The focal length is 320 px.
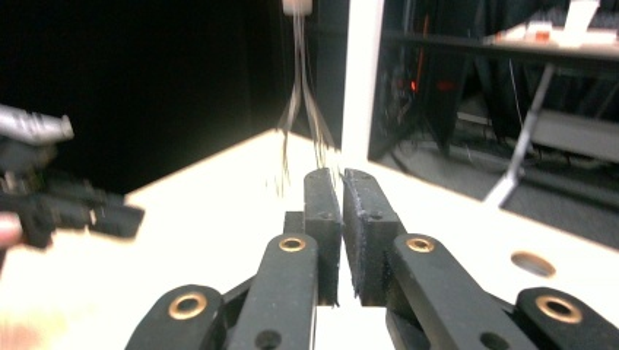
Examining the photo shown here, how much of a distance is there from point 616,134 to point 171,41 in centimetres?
178.4

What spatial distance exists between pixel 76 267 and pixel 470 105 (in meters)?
2.218

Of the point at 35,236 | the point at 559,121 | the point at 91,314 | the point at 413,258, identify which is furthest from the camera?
the point at 559,121

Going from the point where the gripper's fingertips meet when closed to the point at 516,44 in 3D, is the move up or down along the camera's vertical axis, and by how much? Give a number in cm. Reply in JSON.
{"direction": "up", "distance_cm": 39.1}

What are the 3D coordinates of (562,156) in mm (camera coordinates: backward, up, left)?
(-1721, 98, -1389)

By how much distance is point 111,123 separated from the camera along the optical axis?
3.791ft

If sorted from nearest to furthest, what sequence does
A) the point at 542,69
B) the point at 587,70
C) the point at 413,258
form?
1. the point at 413,258
2. the point at 587,70
3. the point at 542,69

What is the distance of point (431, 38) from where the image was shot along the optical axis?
1030 mm

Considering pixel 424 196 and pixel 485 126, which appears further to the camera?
pixel 485 126

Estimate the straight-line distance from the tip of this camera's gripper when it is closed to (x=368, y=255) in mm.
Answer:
38

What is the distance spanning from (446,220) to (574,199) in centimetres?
144.8

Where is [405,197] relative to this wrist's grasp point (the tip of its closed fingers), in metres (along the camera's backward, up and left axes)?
(-0.401, -0.031, -0.147)

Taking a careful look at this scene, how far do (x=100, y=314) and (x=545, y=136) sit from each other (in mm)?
1708

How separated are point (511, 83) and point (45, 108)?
6.991ft

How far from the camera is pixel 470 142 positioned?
6.525 ft

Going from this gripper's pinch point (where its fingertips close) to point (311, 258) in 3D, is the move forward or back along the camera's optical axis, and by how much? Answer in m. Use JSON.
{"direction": "back", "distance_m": 0.049}

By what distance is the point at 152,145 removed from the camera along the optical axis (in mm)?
1303

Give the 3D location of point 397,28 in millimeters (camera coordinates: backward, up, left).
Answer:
(-1916, 888, -539)

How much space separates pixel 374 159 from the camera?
1833mm

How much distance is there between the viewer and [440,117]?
5.870ft

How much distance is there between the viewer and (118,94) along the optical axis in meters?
1.134

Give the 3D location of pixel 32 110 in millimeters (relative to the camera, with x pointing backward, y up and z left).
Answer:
(-973, 200, 854)

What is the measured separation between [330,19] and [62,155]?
46.54 inches

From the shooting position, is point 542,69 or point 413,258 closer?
point 413,258

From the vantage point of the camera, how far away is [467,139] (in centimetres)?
201.6

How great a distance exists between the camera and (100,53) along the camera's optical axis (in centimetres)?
104.5

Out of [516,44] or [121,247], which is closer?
[121,247]
